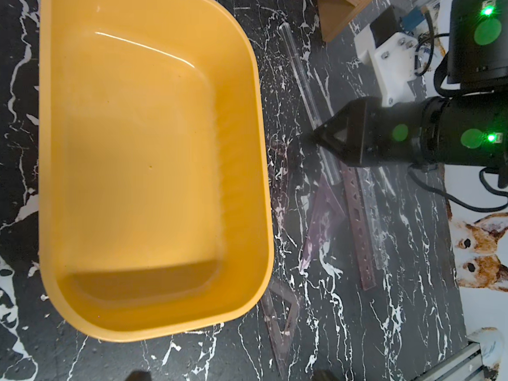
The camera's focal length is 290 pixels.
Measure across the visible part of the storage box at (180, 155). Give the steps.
True size ≈ 16.2 cm
Opposite edges: (39, 155), (266, 155)
Size in the image = 266 - 39 = 227 px
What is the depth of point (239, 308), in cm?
21.7
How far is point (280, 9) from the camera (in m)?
0.393
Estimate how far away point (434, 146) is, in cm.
26.9
